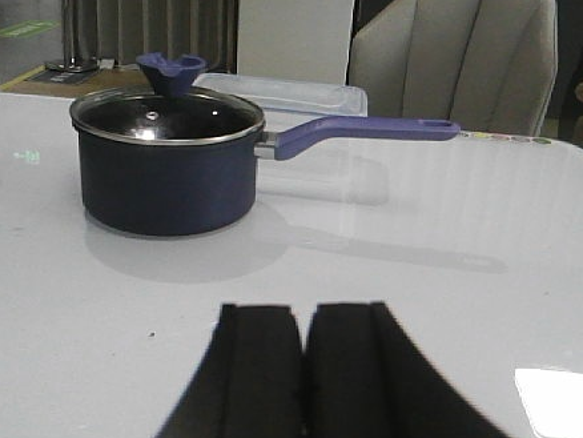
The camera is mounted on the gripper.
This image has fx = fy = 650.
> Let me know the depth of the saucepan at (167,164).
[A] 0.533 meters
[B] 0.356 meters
[A]
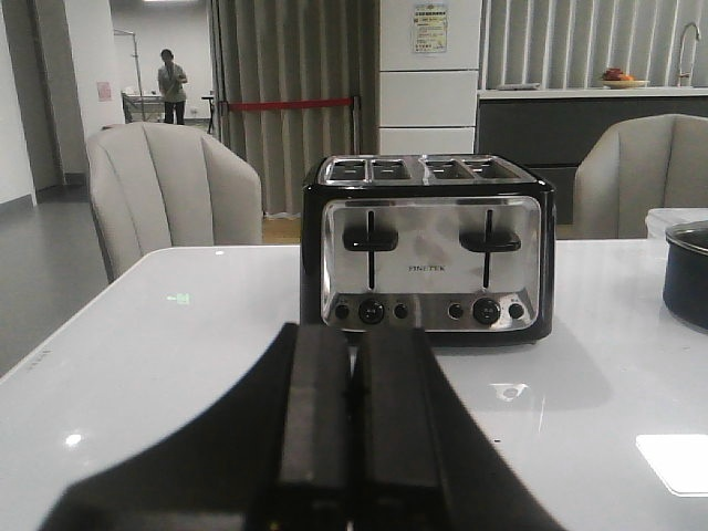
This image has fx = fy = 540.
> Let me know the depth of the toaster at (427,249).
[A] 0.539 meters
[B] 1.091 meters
[A]
